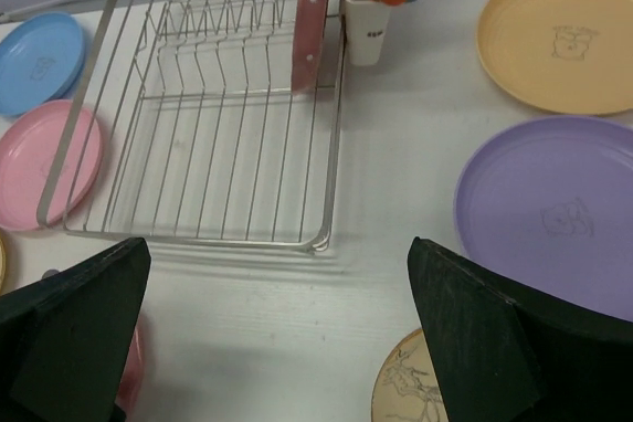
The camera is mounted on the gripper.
quick one: does the dish rack at pixel 221,159 move right or left to get to the lavender plate at pixel 542,201? right
Picture the gripper moving 5 inches forward the way it points: would its fingertips end up short of the lavender plate at pixel 542,201? yes
